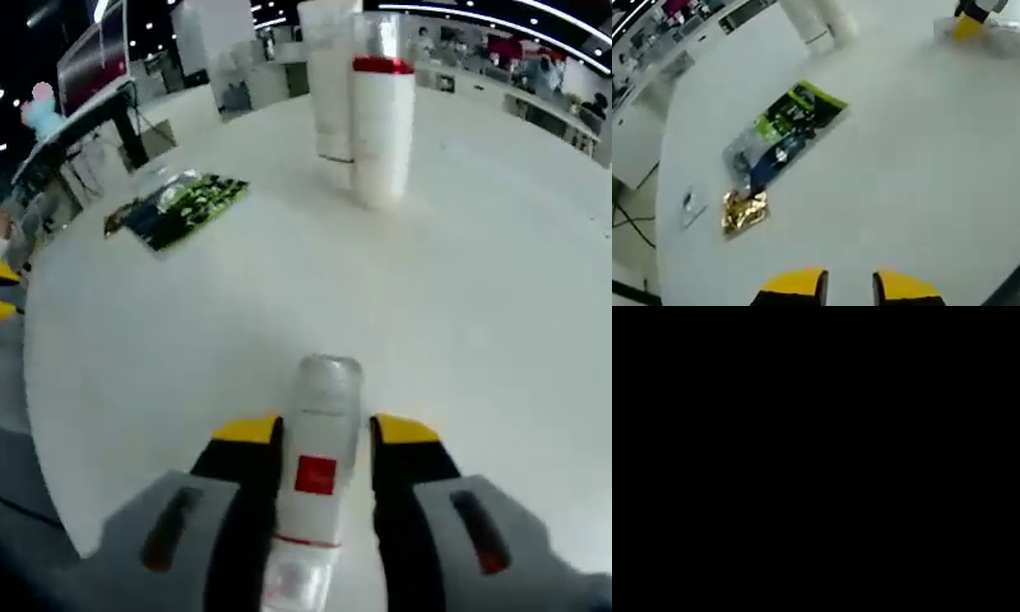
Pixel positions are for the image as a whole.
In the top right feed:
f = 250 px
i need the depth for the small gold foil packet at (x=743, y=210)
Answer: It's about 25.5 centimetres away.
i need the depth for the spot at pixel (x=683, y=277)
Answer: It's about 24.4 centimetres away.
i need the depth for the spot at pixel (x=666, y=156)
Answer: It's about 46.9 centimetres away.
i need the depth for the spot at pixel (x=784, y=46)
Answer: It's about 50.3 centimetres away.
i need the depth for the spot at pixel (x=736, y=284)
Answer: It's about 20.7 centimetres away.
